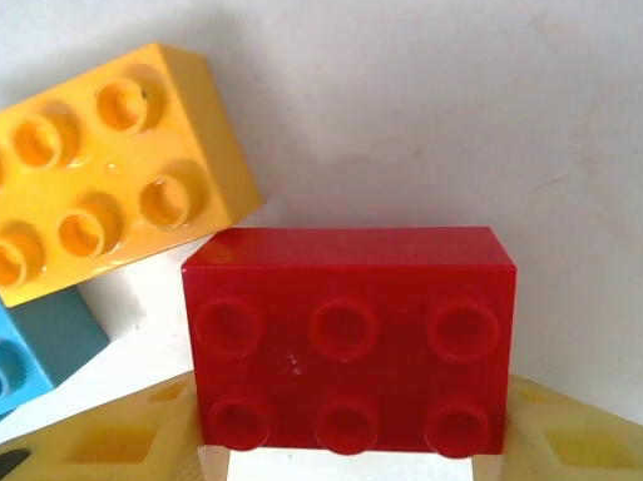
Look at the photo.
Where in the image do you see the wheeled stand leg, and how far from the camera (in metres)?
Not in the image

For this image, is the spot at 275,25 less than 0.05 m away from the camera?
No

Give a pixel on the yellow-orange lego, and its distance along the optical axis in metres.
84,188, 0.083 m

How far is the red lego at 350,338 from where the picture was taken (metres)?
0.072

